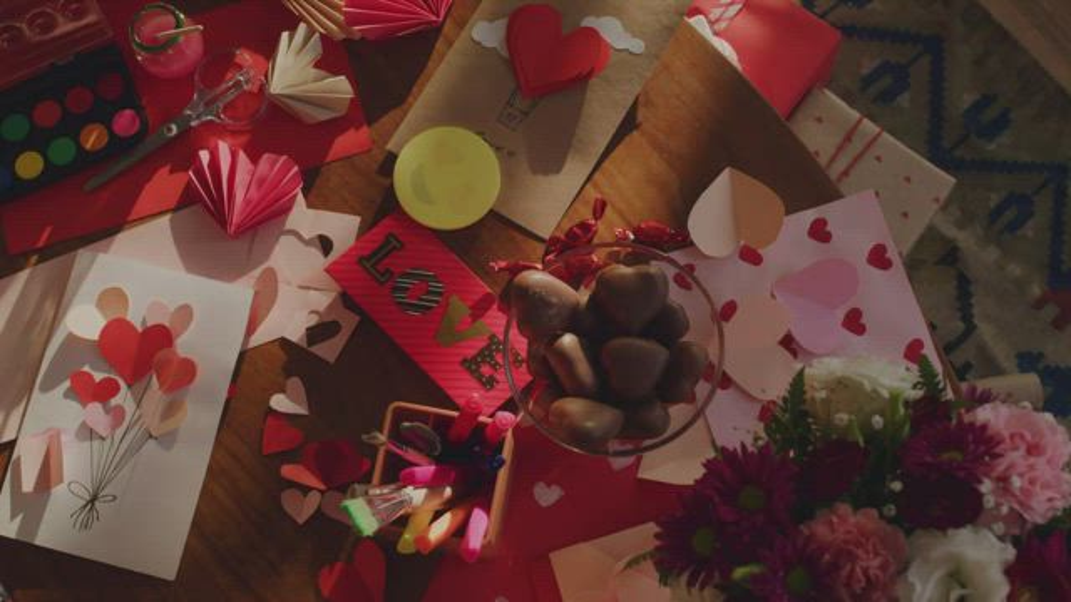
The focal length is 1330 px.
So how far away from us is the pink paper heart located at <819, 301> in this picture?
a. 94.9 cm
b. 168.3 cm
a

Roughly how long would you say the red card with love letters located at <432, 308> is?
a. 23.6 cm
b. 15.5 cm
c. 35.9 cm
b

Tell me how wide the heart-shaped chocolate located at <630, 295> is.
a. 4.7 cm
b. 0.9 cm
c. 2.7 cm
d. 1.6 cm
a

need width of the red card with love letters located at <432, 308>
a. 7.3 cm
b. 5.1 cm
a

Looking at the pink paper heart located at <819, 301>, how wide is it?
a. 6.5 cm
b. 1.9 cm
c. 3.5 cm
a

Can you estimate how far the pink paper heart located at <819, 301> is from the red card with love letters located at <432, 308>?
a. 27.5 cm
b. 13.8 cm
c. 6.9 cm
a

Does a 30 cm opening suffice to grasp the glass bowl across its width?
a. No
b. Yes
b

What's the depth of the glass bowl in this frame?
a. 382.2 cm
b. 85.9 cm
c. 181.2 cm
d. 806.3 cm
b

